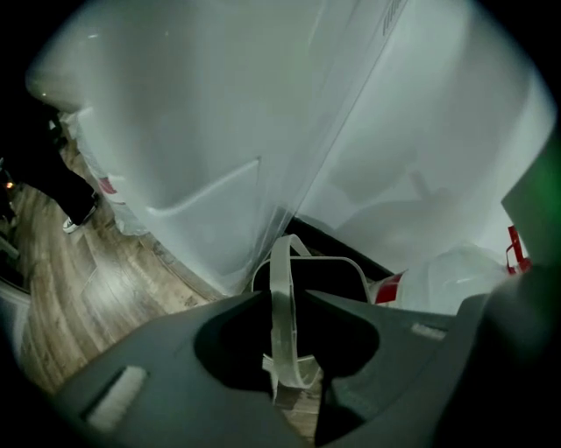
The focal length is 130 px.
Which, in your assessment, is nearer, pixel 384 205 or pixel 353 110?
pixel 353 110

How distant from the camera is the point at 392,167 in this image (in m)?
0.207

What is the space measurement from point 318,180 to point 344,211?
0.106 metres

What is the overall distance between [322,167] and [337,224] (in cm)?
17.0

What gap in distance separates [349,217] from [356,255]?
15.5cm

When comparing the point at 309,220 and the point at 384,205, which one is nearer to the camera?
the point at 384,205

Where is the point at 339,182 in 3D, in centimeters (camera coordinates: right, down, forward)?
(12.6, -9.4, 27.8)

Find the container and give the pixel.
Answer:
[307, 281]

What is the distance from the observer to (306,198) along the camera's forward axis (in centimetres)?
34.4

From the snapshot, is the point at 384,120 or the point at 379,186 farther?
the point at 379,186

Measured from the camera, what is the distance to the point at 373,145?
19.8 centimetres

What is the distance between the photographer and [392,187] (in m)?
0.232

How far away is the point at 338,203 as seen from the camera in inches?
12.40

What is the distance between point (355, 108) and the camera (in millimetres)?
168

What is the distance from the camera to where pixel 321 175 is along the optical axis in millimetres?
284

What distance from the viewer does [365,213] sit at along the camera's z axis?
30.0 cm

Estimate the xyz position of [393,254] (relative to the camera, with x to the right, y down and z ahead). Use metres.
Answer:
(0.344, 0.096, 0.341)
